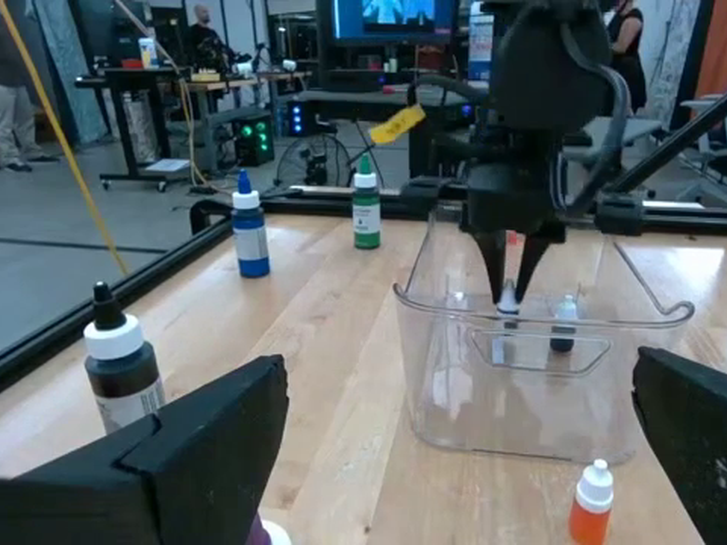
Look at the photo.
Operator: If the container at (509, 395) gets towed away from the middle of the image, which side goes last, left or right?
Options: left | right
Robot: left
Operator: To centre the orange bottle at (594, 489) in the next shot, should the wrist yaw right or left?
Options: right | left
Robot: right
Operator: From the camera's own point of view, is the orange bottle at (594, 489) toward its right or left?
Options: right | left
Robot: right
